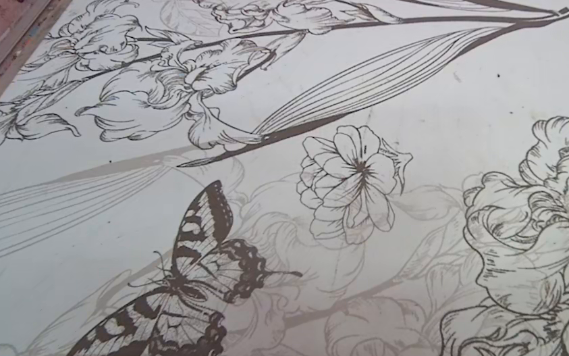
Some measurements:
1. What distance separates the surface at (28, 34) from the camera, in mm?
The camera is 411 millimetres from the surface at (28, 34).
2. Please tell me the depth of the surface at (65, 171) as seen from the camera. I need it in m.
Looks like 0.271 metres.
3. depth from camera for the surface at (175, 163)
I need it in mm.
About 256 millimetres.
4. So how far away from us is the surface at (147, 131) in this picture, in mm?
Maybe 275 millimetres.
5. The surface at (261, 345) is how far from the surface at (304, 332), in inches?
About 0.7 inches apart.
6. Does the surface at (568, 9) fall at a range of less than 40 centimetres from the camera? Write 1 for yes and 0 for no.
1
